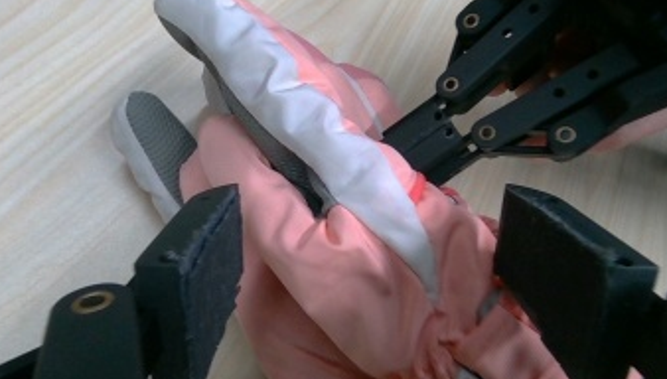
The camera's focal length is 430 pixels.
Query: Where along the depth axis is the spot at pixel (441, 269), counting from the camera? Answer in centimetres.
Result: around 11.0cm
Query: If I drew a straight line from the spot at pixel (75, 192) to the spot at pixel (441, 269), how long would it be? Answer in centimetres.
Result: around 14.0cm
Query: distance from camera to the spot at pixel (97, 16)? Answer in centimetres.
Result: around 19.9cm
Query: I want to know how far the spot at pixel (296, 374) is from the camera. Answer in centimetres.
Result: around 13.1cm
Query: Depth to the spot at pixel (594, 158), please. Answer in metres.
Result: around 0.261m
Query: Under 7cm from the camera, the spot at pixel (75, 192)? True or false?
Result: false
